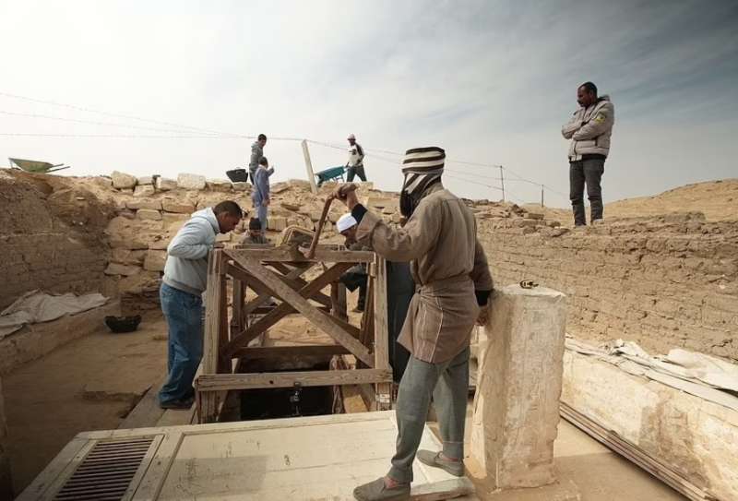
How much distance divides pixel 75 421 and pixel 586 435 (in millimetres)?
4503

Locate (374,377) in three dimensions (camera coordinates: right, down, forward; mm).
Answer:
(47, 1004, 3244)

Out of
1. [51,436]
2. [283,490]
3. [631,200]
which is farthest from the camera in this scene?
[631,200]

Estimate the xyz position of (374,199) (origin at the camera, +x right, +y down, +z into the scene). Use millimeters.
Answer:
(150, -1503, 12188)

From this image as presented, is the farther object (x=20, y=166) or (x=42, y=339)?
(x=20, y=166)

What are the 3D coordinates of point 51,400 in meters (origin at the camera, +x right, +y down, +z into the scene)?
(-3.25, 1.54, 4.21)

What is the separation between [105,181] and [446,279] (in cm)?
1205

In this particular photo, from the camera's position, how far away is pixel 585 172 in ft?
18.5

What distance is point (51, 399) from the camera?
425 centimetres

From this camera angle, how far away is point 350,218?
2195mm

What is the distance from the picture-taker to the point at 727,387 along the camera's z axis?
2.75 metres

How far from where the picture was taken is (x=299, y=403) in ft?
16.7

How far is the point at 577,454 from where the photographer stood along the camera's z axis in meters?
3.07

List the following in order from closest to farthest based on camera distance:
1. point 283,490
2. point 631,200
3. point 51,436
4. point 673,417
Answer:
point 283,490 → point 673,417 → point 51,436 → point 631,200

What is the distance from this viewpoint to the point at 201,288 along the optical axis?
146 inches

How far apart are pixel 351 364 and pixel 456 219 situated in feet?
10.4

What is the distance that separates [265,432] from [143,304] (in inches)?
290

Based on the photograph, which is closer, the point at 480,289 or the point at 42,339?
the point at 480,289

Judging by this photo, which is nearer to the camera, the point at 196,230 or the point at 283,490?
the point at 283,490

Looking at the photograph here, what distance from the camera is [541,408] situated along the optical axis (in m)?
2.36

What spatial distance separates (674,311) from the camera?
13.8 feet

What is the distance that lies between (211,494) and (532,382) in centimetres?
178

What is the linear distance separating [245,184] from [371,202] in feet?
12.7
